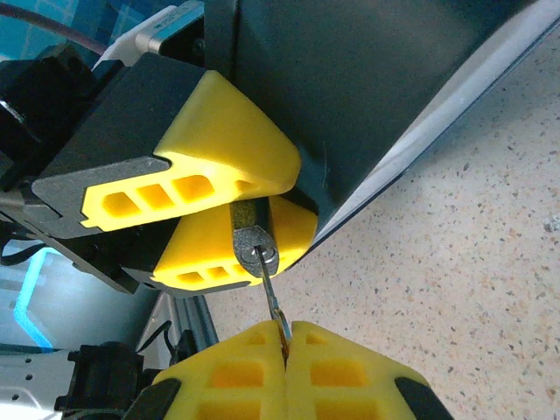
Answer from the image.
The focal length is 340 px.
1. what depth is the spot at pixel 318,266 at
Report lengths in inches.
The camera is 12 inches from the spot at pixel 318,266.
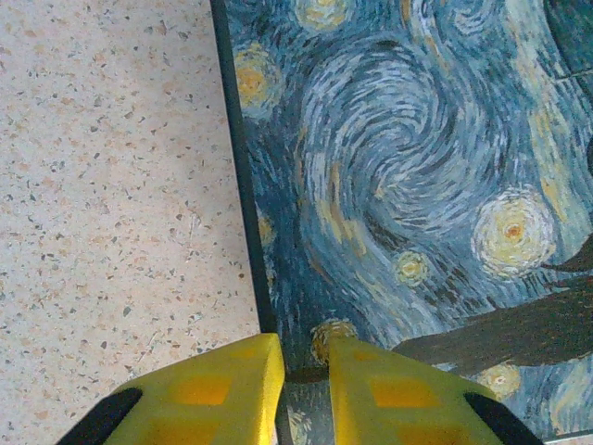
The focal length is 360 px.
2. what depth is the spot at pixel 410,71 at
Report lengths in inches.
The camera is 3 inches from the spot at pixel 410,71.
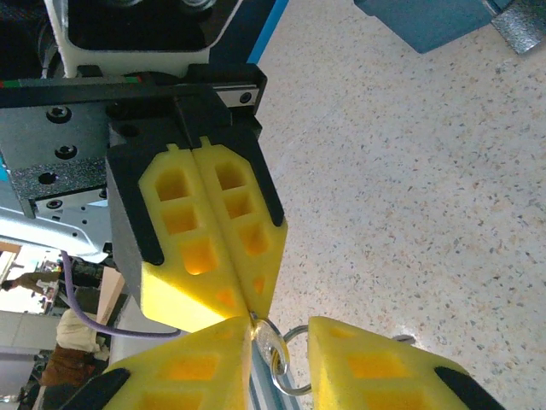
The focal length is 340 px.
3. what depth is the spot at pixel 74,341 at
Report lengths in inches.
The camera is 116 inches from the spot at pixel 74,341.
